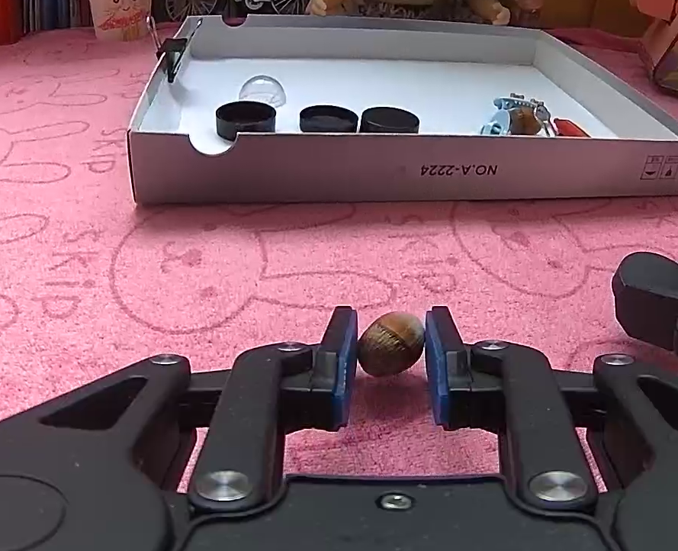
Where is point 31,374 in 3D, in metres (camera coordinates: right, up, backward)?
(-0.101, -0.036, -0.166)

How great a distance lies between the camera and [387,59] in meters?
0.43

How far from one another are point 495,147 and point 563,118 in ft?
0.39

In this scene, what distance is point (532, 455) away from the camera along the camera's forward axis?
69mm

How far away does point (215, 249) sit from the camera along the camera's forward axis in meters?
0.23

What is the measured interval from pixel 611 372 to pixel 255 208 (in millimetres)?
185

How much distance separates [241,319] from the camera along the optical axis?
7.69 inches

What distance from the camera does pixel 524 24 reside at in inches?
20.12

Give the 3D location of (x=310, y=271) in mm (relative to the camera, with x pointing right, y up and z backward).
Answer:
(-11, 2, -218)

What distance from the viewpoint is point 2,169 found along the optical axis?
0.27 m

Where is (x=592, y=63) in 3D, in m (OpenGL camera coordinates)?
(0.187, 0.153, -0.369)

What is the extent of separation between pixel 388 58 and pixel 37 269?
32.2 centimetres

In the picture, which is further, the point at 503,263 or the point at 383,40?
the point at 383,40

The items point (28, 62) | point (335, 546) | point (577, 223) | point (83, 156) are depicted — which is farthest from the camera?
point (28, 62)

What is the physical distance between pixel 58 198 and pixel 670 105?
471mm

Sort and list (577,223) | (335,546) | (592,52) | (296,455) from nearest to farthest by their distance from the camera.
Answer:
(335,546), (296,455), (577,223), (592,52)

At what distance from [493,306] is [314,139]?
0.10 metres

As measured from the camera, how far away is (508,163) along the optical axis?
0.25 m

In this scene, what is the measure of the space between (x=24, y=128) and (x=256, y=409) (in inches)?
12.08

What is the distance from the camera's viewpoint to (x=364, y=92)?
37.2 centimetres

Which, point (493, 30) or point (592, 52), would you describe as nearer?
point (493, 30)

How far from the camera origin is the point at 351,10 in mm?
476

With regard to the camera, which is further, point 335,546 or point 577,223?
point 577,223
